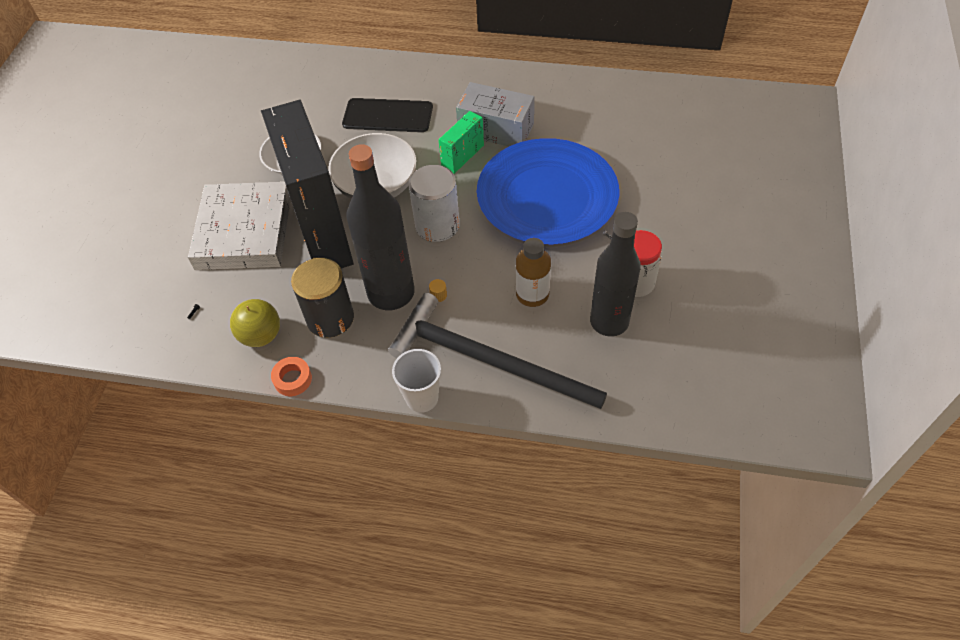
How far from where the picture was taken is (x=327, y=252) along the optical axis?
1290mm

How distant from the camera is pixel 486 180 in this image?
1404 millimetres

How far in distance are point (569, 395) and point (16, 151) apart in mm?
1114

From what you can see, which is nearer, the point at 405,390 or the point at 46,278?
the point at 405,390

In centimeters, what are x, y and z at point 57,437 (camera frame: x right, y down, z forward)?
(-101.1, 28.1, 197.8)

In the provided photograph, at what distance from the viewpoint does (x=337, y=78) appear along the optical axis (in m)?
1.591

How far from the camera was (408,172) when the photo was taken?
1421 mm

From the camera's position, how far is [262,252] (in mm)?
1315

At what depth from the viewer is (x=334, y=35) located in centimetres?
292.2

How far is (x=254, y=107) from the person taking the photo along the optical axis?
1.555 m

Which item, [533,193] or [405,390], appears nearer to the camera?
[405,390]

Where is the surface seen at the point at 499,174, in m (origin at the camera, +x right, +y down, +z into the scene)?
(0.033, -0.250, 1.418)

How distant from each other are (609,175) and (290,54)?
0.700m

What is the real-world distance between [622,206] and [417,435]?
90.2cm

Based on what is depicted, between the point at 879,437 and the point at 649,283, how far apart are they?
14.89 inches

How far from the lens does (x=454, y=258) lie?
1336mm

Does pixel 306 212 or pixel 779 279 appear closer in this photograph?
pixel 306 212
